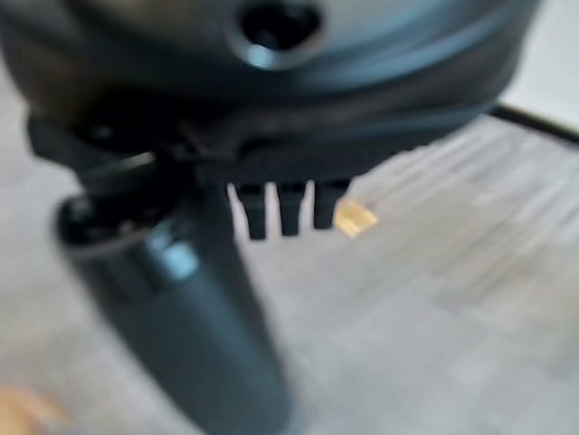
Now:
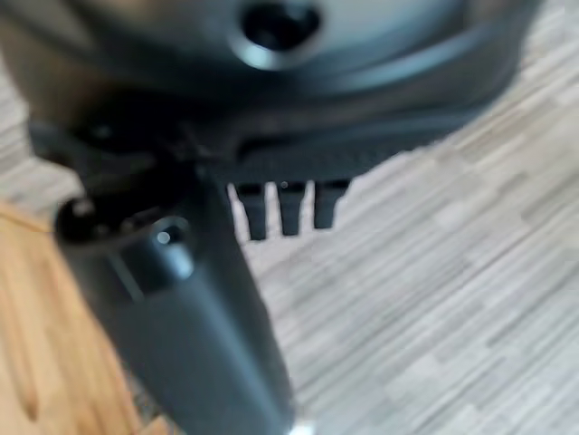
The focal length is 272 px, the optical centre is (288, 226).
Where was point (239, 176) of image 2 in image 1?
on the gripper
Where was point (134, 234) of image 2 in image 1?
on the gripper
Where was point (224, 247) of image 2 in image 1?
on the gripper
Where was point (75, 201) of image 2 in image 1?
on the gripper
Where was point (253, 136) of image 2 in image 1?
on the gripper
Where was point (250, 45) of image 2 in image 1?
moved
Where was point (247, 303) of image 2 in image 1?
on the gripper
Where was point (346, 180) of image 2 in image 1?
on the gripper
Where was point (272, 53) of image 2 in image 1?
moved
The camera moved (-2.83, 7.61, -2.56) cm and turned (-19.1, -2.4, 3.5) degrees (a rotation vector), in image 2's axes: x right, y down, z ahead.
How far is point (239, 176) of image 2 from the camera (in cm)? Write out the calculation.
Same point in image 1: it moves with the camera, so can't triangulate
Depth by eye ≈ 6.9 cm
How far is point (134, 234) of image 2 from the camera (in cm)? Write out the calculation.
Same point in image 1: it moves with the camera, so can't triangulate
Depth by eye ≈ 5.2 cm
